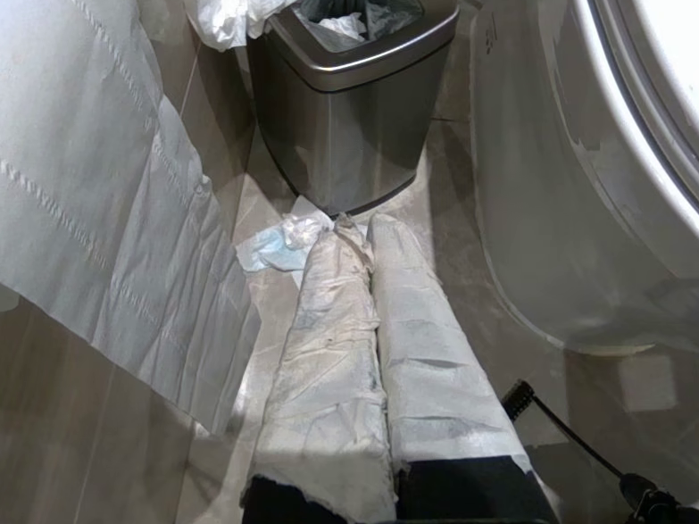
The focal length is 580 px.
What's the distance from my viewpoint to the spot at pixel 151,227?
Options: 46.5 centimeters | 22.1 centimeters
22.1 centimeters
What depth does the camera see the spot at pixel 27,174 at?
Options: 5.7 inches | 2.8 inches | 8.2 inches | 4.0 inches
5.7 inches
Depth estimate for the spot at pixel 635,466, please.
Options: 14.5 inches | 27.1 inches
27.1 inches
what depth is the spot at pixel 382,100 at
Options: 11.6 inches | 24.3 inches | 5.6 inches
24.3 inches
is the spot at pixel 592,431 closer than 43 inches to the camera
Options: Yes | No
Yes
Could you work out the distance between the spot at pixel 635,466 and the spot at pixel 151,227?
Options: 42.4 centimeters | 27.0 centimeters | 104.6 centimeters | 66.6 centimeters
66.6 centimeters
